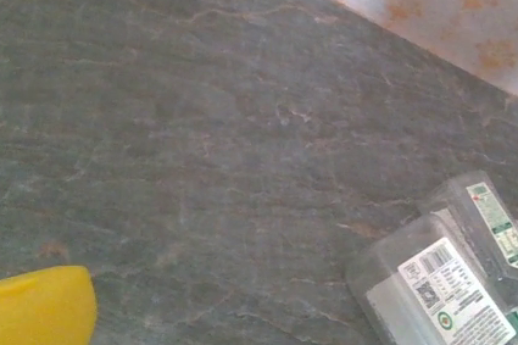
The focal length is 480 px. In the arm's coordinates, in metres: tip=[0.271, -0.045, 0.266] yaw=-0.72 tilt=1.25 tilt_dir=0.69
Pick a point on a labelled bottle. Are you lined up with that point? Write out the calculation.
Labelled bottle: at (434, 313)
Where the gripper would land if lowered straight down: below the image
Gap right in the image ≈ 0.172 m
Gap up in the image ≈ 0.086 m
Image right, in the arm's axes = (cos(yaw), sin(yaw)) = (cos(-0.72), sin(-0.72)) = (0.752, -0.659)
Image up, in the arm's axes = (-sin(yaw), cos(yaw)) = (0.659, 0.752)
Move = gap right · image right + gap up · image up = 0.172 · (0.752, -0.659) + 0.086 · (0.659, 0.752) = (0.186, -0.049) m
Goal = tip + move = (0.271, -0.045) + (0.186, -0.049) = (0.457, -0.094) m
Distance to move = √(0.186² + (-0.049)²) = 0.192 m
Lined up (within 0.02 m)? 0.192 ≥ 0.02, so no
